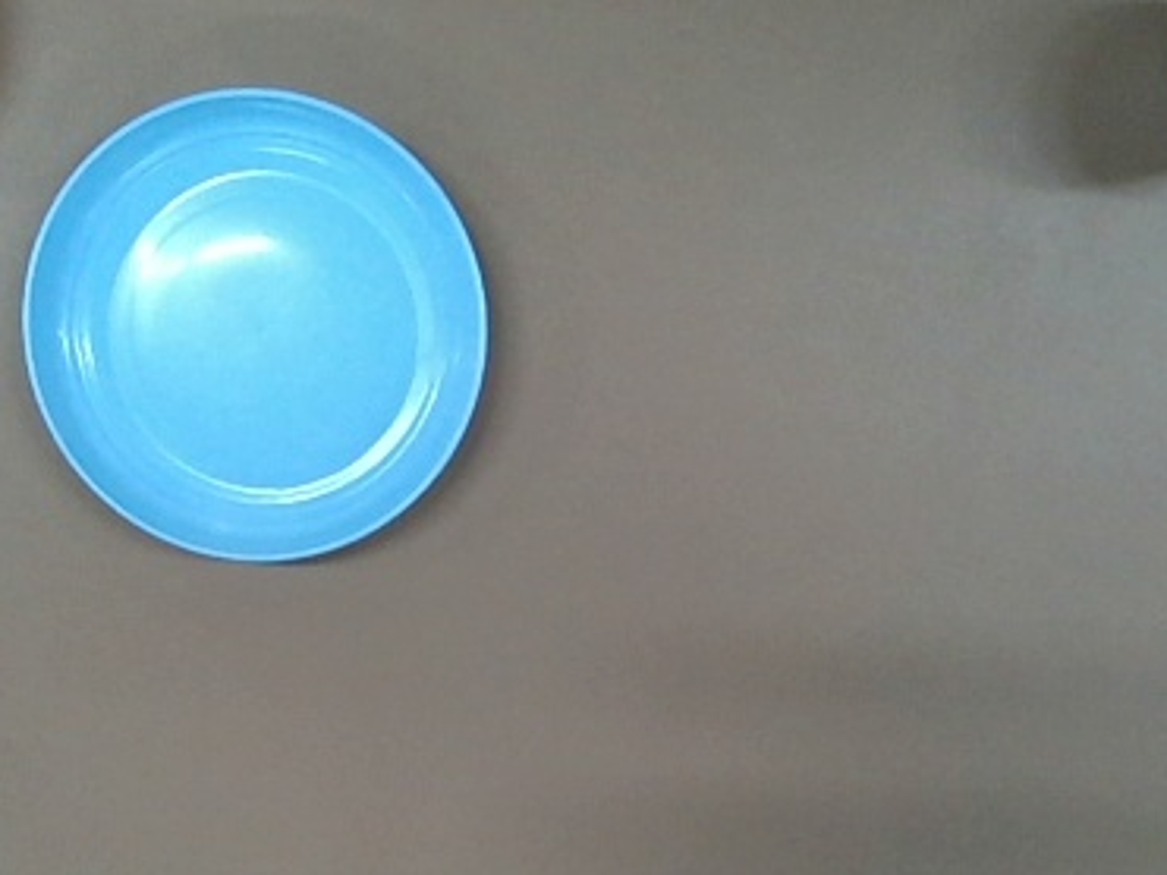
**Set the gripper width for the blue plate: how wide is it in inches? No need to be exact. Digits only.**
8

